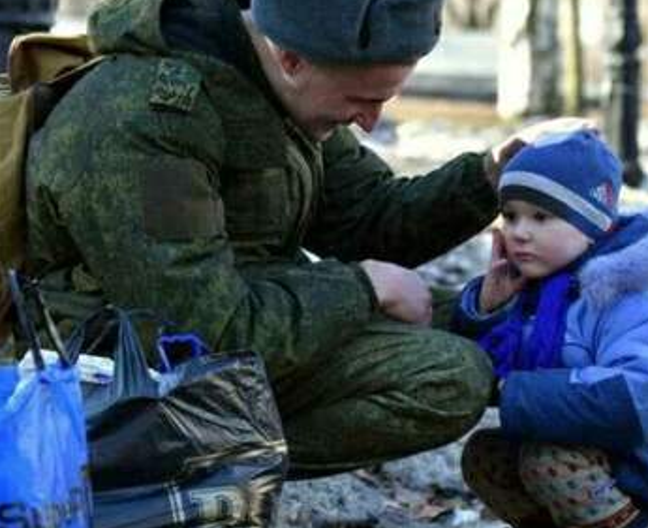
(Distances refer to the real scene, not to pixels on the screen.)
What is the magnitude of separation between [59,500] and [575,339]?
1471 mm

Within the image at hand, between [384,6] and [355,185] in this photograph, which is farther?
[355,185]

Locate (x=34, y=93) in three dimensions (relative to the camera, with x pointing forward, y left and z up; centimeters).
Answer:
(491, 60, 36)

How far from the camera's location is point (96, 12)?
4.98 m

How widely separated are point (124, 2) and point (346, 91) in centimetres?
50

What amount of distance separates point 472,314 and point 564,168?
1.45 ft

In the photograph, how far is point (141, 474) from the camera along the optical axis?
14.3 ft

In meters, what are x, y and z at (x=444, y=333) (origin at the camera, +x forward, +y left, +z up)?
(5.08, -0.26, -0.15)

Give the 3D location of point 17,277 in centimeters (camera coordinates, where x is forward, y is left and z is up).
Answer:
(433, 56, -2)

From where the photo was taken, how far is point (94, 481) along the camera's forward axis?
4.33 meters

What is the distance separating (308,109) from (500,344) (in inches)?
29.1

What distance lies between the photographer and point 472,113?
2577 cm

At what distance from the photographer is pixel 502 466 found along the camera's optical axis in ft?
17.2

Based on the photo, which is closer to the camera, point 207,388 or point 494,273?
point 207,388

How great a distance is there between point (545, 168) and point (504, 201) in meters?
0.16

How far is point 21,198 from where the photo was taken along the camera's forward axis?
16.0 feet

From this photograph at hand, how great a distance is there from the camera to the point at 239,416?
4521 millimetres

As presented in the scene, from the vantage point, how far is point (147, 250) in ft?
15.4

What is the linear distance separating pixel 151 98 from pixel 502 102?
71.3 feet

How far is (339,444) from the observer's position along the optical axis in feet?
16.6
